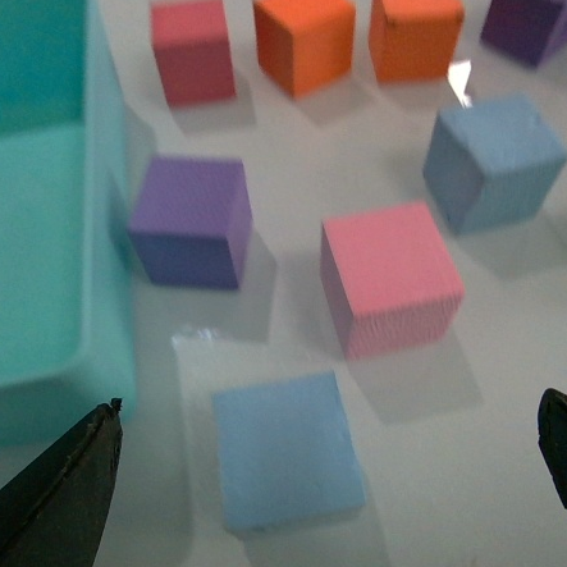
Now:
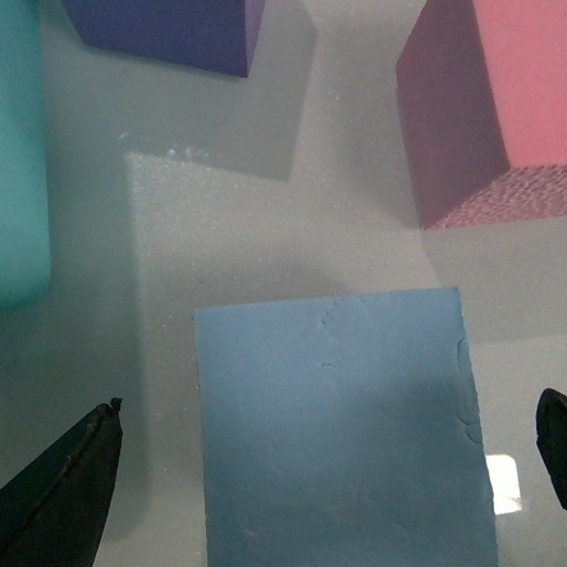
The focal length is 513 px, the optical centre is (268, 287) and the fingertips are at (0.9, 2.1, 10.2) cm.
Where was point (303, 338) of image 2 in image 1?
[262, 401]
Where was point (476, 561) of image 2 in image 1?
[353, 497]
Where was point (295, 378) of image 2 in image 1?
[259, 419]
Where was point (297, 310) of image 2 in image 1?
[259, 389]
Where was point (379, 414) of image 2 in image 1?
[300, 432]
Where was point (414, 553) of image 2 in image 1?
[321, 496]
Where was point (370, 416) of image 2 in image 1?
[296, 433]
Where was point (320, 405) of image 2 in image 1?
[271, 430]
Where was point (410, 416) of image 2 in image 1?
[315, 432]
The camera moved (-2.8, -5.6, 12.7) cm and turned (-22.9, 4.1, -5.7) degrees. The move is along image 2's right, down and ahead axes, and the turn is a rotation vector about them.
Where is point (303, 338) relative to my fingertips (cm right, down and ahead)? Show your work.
Match in image 1: (262, 401)
Lens distortion: small
With the camera's turn undone = (262, 401) rotated by (22.9, -4.1, 5.7) degrees = (224, 190)
Parallax in y = 190 - 338 = -148 px
Pixels from centre = 190 - 287 = -97 px
Depth = (focal length * move down - pixels from centre * move ahead) / parallax = (513 * (-5.6) - (-97) * 12.7) / (-148) = (-2872.8 - (-1231.9)) / (-148) = -1640.9 / (-148) = 11.1 cm
Right of the camera = (x - centre x) * depth / focal length = (303 - 268) * 11.1 / 513 = 0.8 cm
Down from the camera = (y - centre y) * depth / focal length = (338 - 287) * 11.1 / 513 = 1.1 cm
Offset = (right, down, depth) - fingertips = (0.8, 1.1, 11.1) - (0.9, 2.1, 10.2) = (-0.1, -1.0, 0.9) cm
Between the fingers? maybe
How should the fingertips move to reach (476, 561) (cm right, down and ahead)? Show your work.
Match in image 1: (353, 497)
Lens distortion: small
With the camera's turn undone = (353, 497) rotated by (22.9, -4.1, 5.7) degrees = (301, 286)
Parallax in y = 286 - 561 = -275 px
Pixels from centre = 286 - 287 = -1 px
Depth = (focal length * move down - pixels from centre * move ahead) / parallax = (513 * (-5.6) - (-1) * 12.7) / (-275) = (-2872.8 - (-12.7)) / (-275) = -2860.1 / (-275) = 10.4 cm
Right of the camera = (x - centre x) * depth / focal length = (476 - 268) * 10.4 / 513 = 4.2 cm
Down from the camera = (y - centre y) * depth / focal length = (561 - 287) * 10.4 / 513 = 5.6 cm
Offset = (right, down, depth) - fingertips = (4.2, 5.6, 10.4) - (0.9, 2.1, 10.2) = (3.3, 3.5, 0.2) cm
Between the fingers? no
